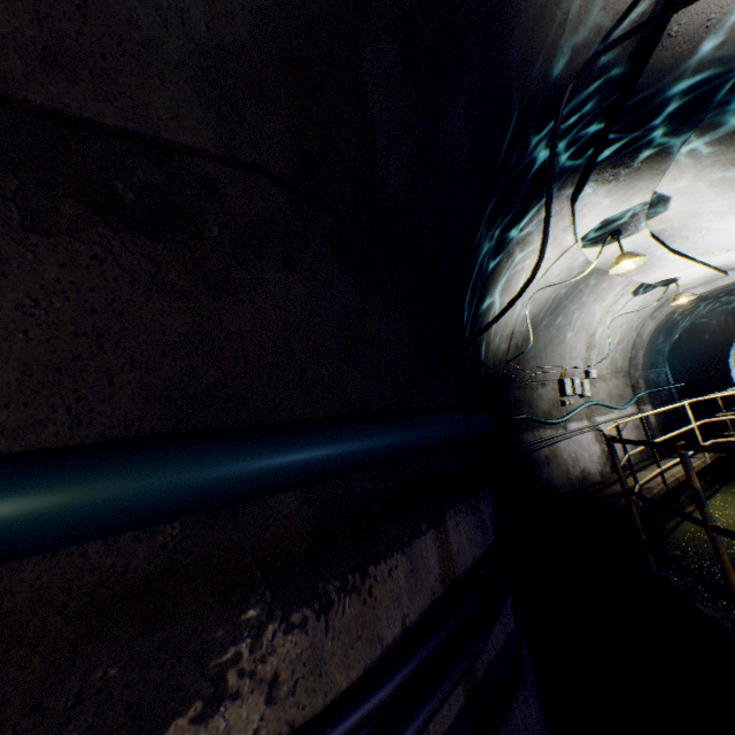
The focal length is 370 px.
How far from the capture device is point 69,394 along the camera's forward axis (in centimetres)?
57

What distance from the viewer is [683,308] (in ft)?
34.5

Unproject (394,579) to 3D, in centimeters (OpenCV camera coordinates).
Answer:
(7, 53, 92)

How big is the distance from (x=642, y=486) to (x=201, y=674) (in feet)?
26.7

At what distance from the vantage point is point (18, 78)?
1.92ft

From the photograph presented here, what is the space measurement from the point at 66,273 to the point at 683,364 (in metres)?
18.5

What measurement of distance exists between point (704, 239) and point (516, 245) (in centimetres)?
391

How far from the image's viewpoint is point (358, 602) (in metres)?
0.80

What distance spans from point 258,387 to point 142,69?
0.63 m

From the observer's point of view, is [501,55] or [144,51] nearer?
[144,51]

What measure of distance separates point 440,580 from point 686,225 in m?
6.54

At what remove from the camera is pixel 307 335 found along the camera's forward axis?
86cm

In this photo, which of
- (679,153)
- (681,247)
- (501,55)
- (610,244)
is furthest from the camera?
(681,247)

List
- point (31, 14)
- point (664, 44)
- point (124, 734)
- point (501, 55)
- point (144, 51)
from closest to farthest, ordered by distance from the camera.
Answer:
point (124, 734) → point (31, 14) → point (144, 51) → point (501, 55) → point (664, 44)

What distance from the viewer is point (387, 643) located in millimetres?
838

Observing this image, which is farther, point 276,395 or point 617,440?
point 617,440

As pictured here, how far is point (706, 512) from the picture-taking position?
7.56 feet

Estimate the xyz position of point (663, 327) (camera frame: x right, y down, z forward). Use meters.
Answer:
(8.66, -1.16, 10.77)

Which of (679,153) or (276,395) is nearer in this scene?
(276,395)

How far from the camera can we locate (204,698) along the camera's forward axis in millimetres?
576

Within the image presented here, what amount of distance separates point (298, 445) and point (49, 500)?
34 centimetres

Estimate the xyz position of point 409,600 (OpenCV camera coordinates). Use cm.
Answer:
(11, 59, 94)

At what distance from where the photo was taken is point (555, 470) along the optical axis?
705cm
